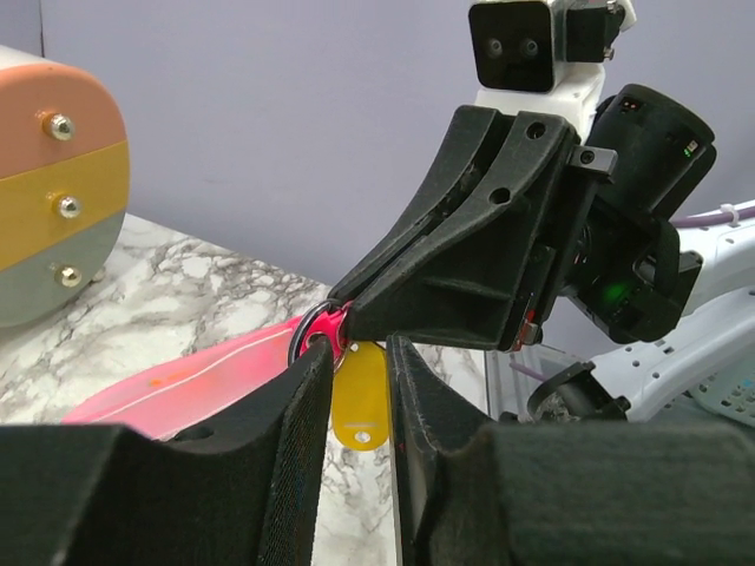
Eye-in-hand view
> Pushing the pink elongated key tag near (171, 395) leftward: does that bring it nearer the image centre?
no
> From the camera's view, which side of the yellow key near (360, 383) should you push, right or left, to slide it toward the pink elongated key tag near (171, 395)?
right
